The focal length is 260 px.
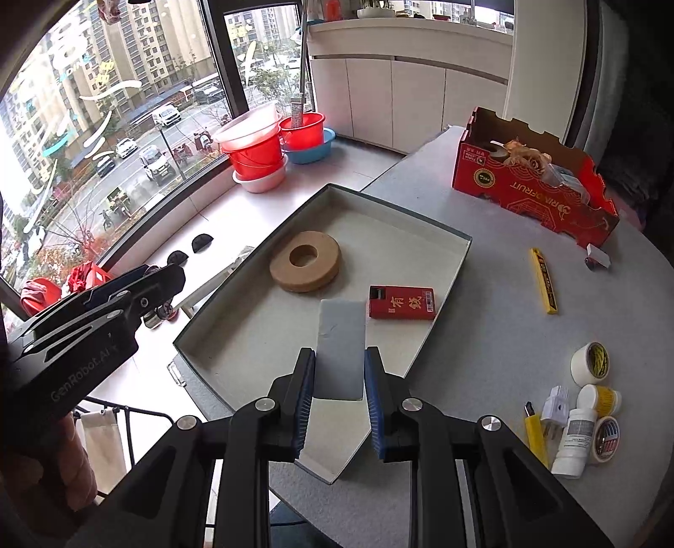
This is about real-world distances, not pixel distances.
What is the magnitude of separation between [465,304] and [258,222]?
1.127 meters

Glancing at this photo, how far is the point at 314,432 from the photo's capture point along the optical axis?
0.680ft

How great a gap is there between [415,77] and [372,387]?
1.345m

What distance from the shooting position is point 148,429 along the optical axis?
710 mm

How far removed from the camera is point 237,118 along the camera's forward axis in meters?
1.122

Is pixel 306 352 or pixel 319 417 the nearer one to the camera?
pixel 306 352

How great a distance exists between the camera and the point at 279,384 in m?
0.094

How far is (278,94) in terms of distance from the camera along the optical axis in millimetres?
1295

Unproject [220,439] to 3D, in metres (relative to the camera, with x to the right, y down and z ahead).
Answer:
(-0.037, 0.047, 0.065)

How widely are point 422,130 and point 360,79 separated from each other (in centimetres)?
44.8

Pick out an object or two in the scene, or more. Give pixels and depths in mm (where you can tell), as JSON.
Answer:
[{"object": "white plug", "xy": [555, 404]}, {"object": "flat grey-white block", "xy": [341, 337], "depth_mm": 123}, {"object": "yellow lighter", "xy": [535, 434], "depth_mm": 166}, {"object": "yellow utility knife", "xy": [544, 280], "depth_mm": 257}, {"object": "red cardboard box", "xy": [535, 189], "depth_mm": 283}, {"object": "white bottle", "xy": [573, 442]}]

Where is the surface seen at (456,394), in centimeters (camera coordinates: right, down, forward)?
(11.0, 10.0, 21.4)

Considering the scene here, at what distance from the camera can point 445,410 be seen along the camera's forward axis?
0.680 feet

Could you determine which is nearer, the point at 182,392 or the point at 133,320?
the point at 133,320

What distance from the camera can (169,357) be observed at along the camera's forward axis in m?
0.855

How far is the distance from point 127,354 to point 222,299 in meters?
0.195

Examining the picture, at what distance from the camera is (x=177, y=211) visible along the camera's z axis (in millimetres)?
1222

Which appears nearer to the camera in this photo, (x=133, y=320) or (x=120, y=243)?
(x=133, y=320)
